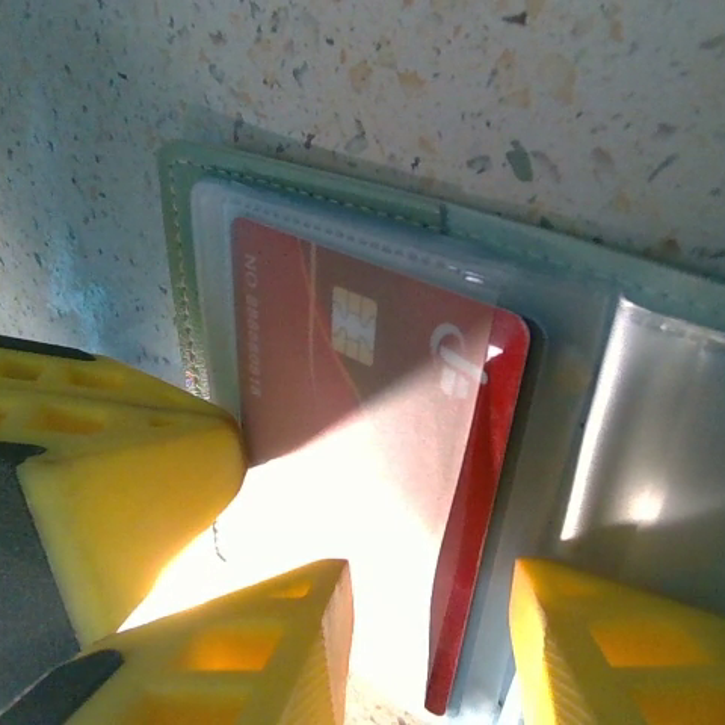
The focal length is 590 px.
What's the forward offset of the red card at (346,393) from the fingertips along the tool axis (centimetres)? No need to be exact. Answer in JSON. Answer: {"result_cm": 2}
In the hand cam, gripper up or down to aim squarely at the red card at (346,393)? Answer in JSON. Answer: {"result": "up"}
